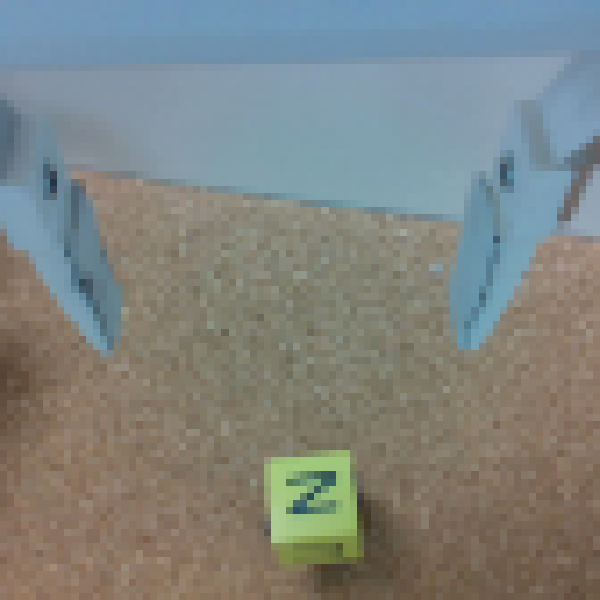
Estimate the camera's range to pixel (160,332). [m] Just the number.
0.438

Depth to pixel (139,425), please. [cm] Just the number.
40.5

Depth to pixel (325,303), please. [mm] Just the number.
438

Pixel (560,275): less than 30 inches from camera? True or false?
True.

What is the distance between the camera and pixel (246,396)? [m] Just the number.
0.408

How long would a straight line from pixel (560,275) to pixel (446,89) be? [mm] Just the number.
124

